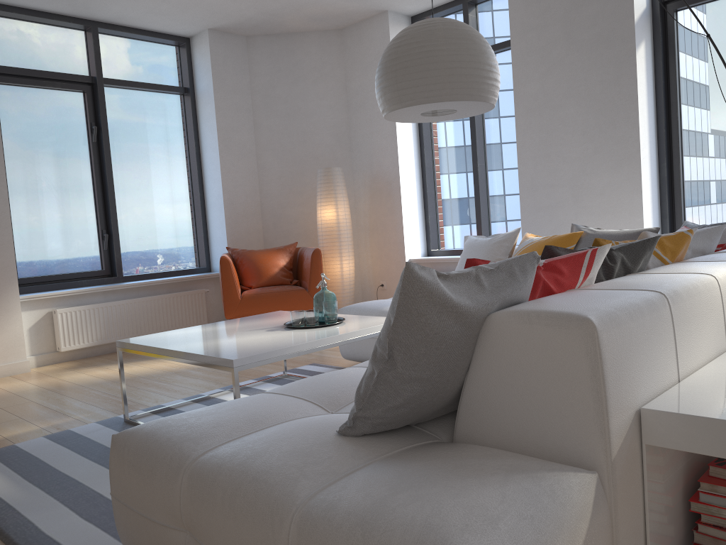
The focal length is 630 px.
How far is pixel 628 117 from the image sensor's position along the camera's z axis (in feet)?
15.0

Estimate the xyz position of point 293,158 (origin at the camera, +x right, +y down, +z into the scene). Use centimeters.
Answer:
(-72, -119, 658)

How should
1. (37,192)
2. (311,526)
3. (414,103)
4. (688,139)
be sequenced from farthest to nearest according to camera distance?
(37,192) > (688,139) > (414,103) > (311,526)

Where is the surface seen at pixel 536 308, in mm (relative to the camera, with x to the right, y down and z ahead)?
(385, 80, 1398)

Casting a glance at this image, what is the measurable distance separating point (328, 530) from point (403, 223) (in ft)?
16.9

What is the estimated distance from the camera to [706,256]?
2382 millimetres

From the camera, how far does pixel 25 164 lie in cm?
542

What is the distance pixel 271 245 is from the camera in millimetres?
6639

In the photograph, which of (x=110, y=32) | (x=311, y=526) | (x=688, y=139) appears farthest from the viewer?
(x=110, y=32)

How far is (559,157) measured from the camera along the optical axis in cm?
497

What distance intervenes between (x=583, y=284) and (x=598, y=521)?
0.78 m

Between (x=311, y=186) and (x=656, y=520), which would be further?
(x=311, y=186)

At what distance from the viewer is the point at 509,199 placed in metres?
5.85

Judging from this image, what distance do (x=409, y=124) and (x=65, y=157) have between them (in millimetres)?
3223

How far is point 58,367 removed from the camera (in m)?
5.08

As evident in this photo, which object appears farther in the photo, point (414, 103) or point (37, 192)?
point (37, 192)

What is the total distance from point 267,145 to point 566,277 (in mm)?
5189

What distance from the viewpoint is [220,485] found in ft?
4.61

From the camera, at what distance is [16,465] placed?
9.04ft

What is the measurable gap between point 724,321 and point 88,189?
5424 mm

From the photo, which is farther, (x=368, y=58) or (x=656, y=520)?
(x=368, y=58)

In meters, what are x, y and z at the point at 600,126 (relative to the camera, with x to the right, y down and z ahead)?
(1.78, -1.09, 4.72)

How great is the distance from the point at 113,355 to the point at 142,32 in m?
3.08
